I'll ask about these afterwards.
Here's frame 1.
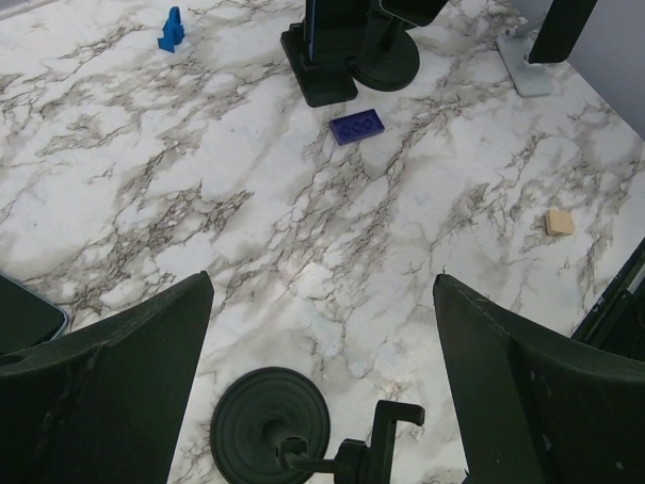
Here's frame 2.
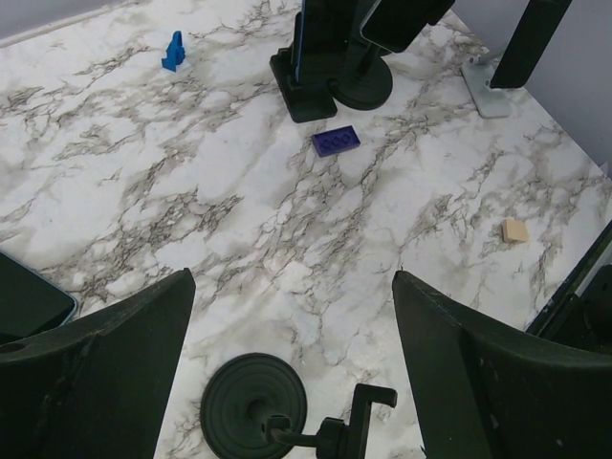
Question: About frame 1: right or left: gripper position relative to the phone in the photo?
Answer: Right.

